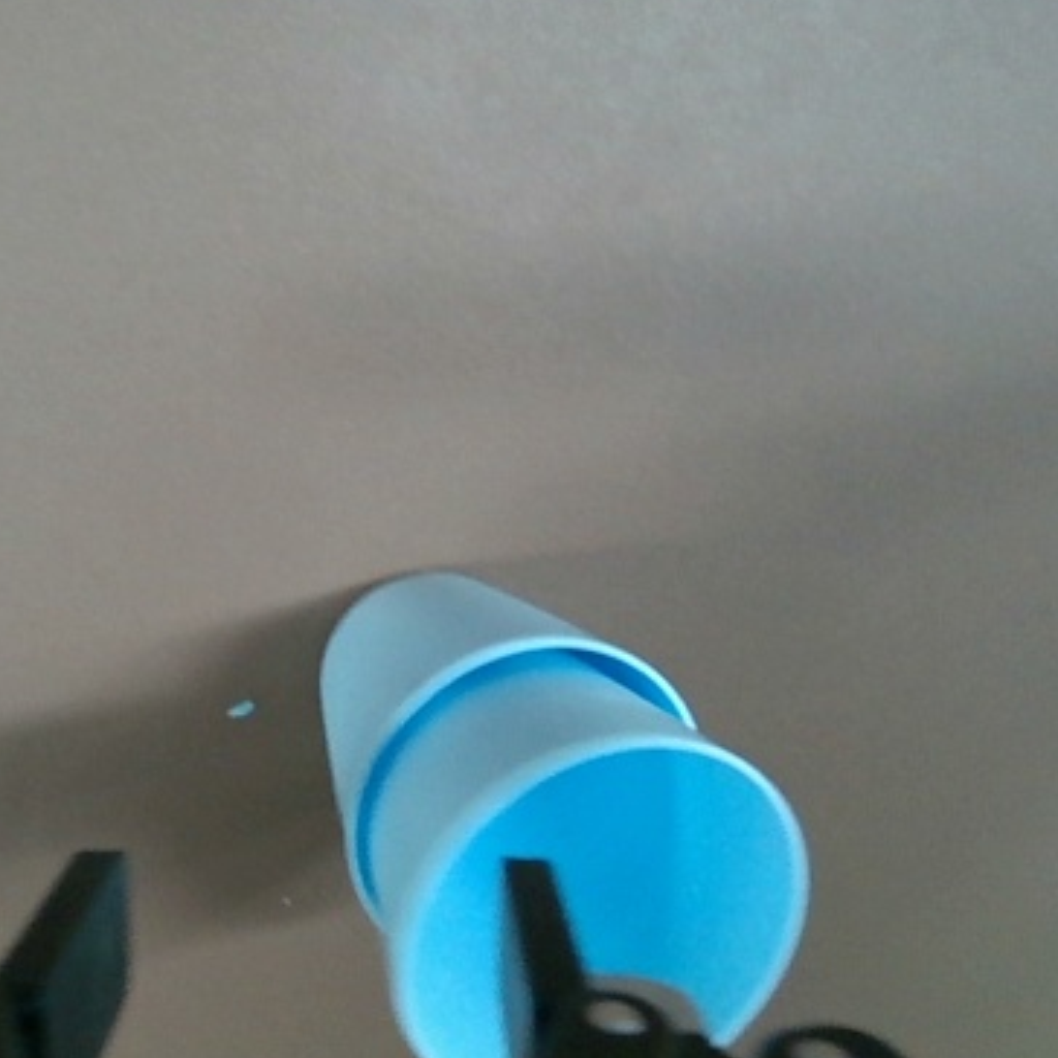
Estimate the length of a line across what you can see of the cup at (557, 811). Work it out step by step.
True size ≈ 7.4 cm
Edge pixels: (351, 875), (738, 756)
Apparent size = √((738 - 351)² + (875 - 756)²) = 405 px
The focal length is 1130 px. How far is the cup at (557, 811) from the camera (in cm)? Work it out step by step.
Distance from the camera = focal length × true size / apparent size = 1130 × 7.4 / 405 = 20.6 cm
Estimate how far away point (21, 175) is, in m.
0.250
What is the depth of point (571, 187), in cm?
27.9
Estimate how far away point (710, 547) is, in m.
0.314
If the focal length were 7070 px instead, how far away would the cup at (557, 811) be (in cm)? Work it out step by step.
Distance from the camera = focal length × true size / apparent size = 7070 × 7.4 / 405 = 129.2 cm
